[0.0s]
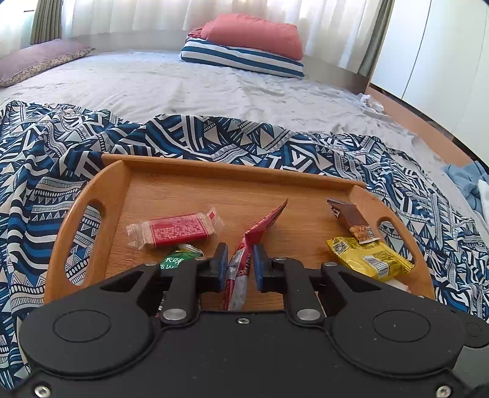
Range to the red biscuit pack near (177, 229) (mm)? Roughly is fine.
Somewhere near 183 millimeters.

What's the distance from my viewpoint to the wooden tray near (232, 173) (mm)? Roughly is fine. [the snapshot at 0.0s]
Depth: 265 millimeters.

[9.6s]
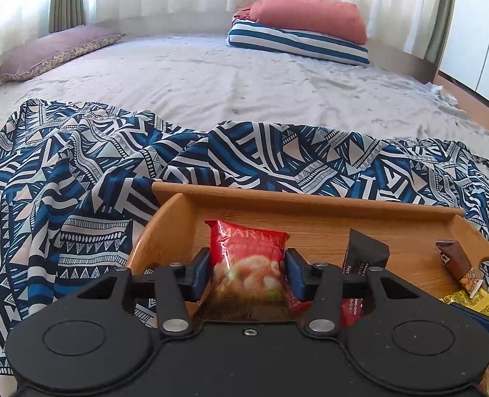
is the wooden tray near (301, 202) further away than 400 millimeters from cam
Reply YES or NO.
NO.

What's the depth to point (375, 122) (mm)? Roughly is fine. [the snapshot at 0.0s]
Roughly 749 millimeters.

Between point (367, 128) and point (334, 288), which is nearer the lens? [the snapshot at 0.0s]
That would be point (334, 288).

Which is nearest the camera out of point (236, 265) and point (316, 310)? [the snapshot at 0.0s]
Point (316, 310) is nearer.

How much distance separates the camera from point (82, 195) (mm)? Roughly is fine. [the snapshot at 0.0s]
Estimated at 157 millimeters.

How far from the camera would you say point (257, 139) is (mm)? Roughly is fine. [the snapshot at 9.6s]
Around 282 millimeters.

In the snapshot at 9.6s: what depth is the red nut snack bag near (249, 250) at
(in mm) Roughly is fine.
About 133 millimeters from the camera.

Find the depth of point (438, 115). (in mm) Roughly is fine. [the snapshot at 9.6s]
Somewhere near 595 millimeters.

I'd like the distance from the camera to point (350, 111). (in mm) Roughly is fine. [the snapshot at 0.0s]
About 795 millimeters.

